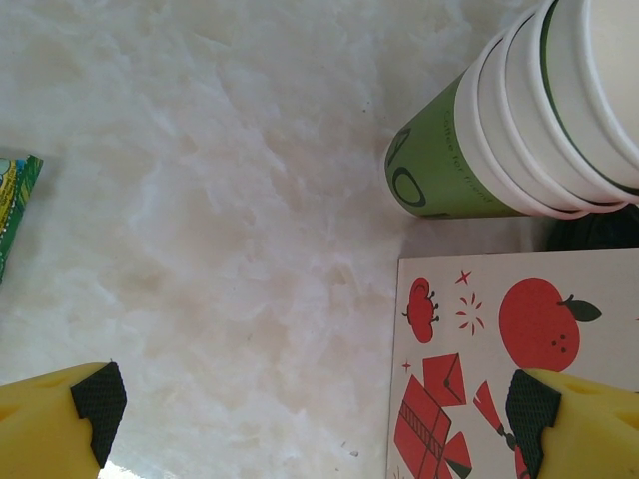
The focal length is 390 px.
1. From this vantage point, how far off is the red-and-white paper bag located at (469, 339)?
19.0 cm.
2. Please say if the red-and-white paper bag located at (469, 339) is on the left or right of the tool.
Right.
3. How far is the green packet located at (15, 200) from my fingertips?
17.4 cm.
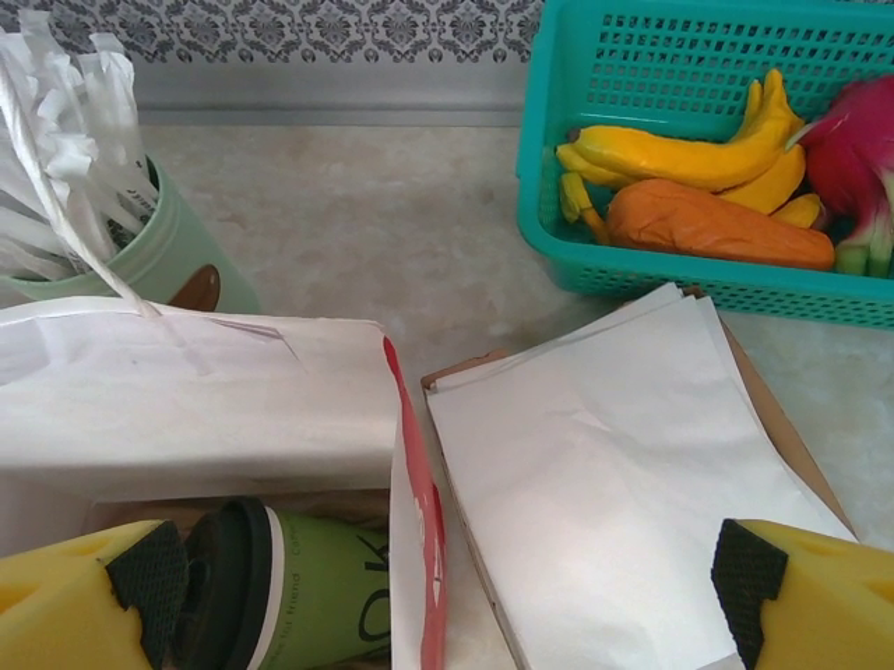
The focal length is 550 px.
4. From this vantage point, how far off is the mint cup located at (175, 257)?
32.3 cm.
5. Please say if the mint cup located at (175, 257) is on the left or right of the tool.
Left.
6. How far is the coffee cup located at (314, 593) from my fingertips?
19.8 cm.
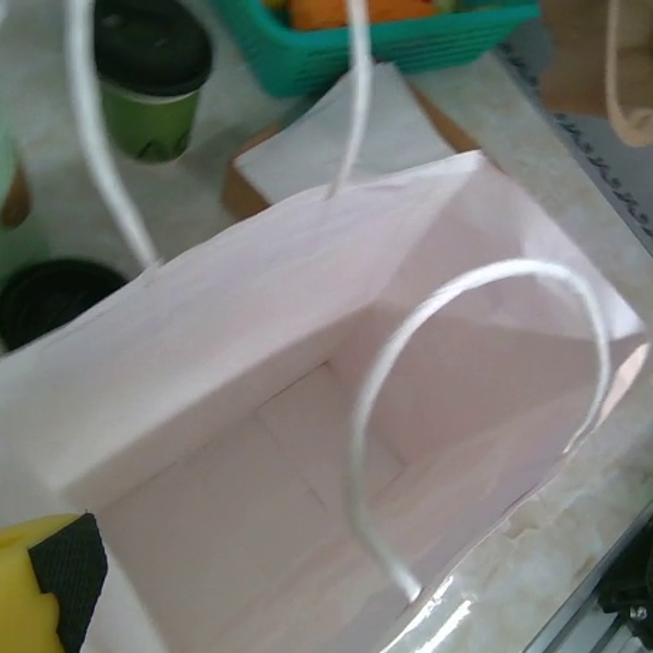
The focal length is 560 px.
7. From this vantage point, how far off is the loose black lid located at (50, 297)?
38.8 cm.
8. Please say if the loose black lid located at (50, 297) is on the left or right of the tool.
Left.
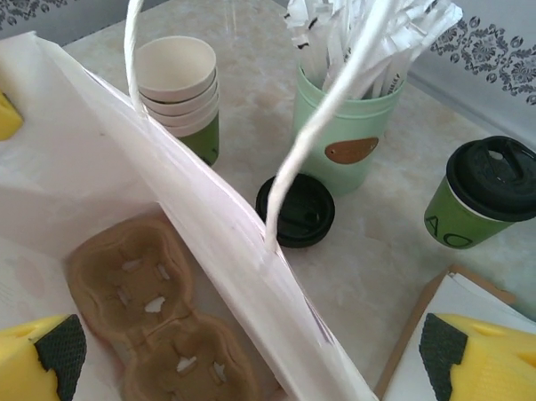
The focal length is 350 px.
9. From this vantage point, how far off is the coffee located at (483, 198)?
30.6 cm.
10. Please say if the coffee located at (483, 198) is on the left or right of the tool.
Right.
